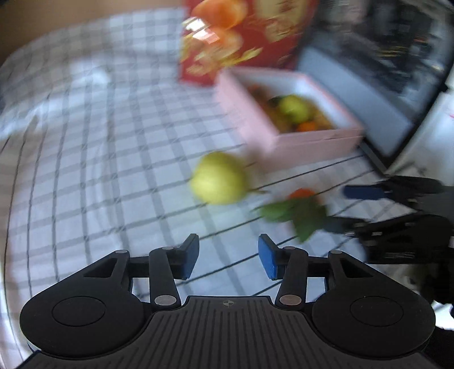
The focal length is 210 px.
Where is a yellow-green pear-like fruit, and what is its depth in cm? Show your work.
Pixel: (218, 178)
Endpoints: (190, 187), (247, 171)
Size in the image = √((247 - 190)² + (187 - 171)²) = 59 px
Physical size ≈ 6.4 cm
Depth = focal length · physical size / size in the image = 210 · 6.4 / 59 = 22.8 cm
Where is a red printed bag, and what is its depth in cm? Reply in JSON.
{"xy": [241, 37], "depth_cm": 33.2}
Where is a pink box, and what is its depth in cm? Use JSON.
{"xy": [255, 113], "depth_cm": 27.2}
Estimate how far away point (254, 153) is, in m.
0.300
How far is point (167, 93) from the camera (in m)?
0.383
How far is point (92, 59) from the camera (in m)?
0.291
